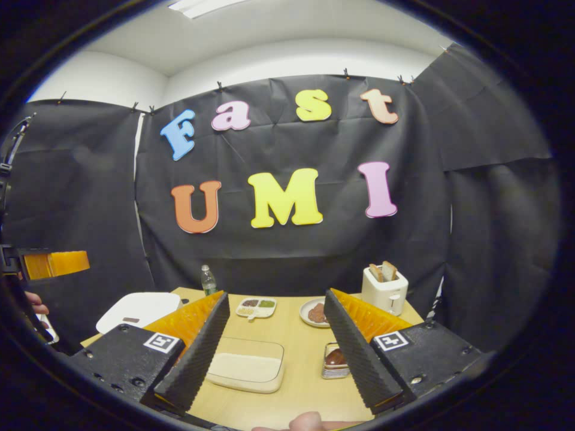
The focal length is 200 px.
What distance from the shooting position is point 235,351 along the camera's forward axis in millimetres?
421

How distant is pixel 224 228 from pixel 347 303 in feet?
2.982

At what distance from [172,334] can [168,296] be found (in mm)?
562

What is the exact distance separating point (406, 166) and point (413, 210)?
0.255 metres

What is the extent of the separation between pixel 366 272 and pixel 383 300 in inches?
6.47

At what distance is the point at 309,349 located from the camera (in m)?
0.427

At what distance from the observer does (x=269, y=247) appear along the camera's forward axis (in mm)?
925

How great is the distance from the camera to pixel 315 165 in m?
0.901

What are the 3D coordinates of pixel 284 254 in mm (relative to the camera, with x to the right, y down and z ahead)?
(-14, 212, 914)

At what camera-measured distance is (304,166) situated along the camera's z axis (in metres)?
0.909

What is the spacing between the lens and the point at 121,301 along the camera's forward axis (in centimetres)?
37.3

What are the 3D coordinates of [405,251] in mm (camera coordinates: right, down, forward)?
(604, 202, 826)

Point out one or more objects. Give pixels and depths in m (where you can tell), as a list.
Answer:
- pale wooden table (300,383)
- rice cooker (138,306): 0.377 m
- plastic bottle (208,280): 0.694 m
- small metal chopstick holder (335,361)
- divided dish (257,308): 0.687 m
- plate (305,313): 0.623 m

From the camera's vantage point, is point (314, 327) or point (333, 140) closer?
point (314, 327)

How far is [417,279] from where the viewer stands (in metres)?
0.809

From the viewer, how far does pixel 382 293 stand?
0.501 metres

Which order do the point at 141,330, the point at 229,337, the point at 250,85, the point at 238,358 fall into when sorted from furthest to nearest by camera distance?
the point at 250,85 > the point at 229,337 > the point at 238,358 > the point at 141,330

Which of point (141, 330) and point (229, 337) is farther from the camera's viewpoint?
point (229, 337)
